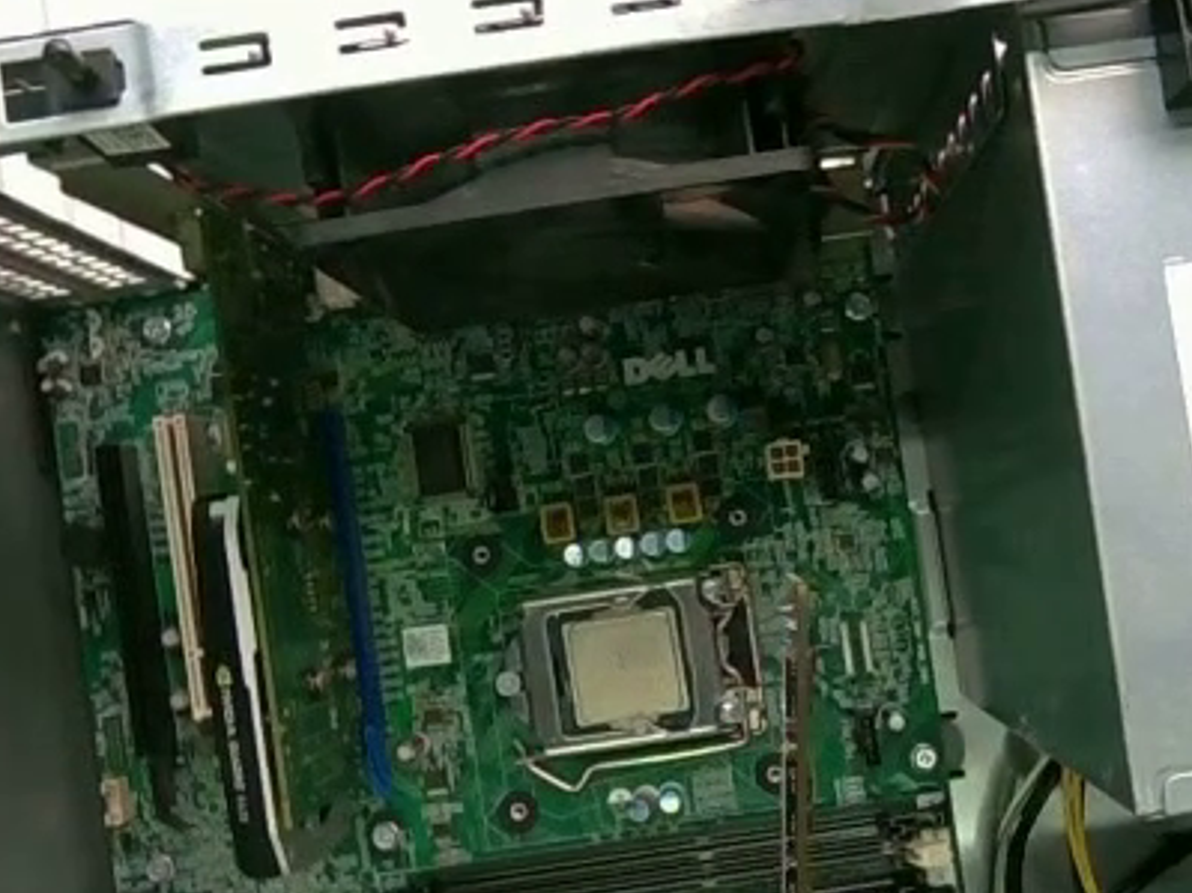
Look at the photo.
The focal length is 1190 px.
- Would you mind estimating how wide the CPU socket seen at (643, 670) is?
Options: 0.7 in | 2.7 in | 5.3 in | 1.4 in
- 2.7 in
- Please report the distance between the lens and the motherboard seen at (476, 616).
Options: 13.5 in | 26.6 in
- 13.5 in
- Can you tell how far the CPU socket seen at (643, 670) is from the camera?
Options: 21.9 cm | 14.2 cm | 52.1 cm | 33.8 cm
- 33.8 cm
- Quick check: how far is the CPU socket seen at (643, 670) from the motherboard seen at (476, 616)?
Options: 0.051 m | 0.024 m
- 0.051 m
